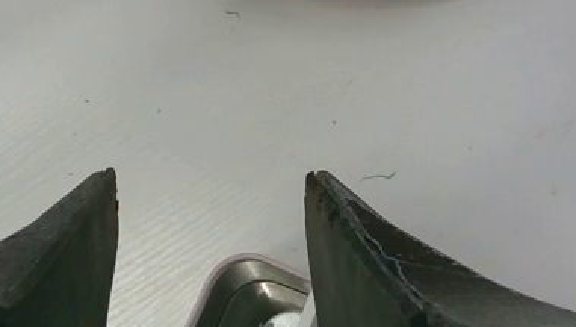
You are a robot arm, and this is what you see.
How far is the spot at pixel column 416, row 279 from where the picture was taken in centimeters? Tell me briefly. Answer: The depth is 8.8 centimeters.
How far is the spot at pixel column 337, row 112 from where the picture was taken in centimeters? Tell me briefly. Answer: The depth is 36.4 centimeters.
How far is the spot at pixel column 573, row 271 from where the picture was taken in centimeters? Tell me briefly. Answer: The depth is 32.2 centimeters.
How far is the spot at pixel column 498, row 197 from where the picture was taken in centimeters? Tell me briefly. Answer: The depth is 33.9 centimeters.
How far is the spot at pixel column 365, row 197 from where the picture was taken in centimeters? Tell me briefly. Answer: The depth is 34.5 centimeters.
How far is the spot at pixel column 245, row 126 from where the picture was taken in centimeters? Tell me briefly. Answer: The depth is 36.6 centimeters.
